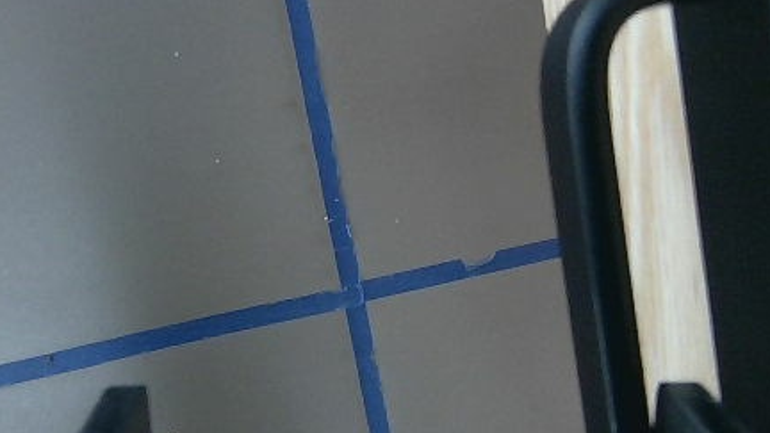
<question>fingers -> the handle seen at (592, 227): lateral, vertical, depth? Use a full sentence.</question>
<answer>Relative to the gripper's fingertips, the handle seen at (592, 227) is positioned 0.030 m to the right, 0.039 m up and 0.014 m back.</answer>
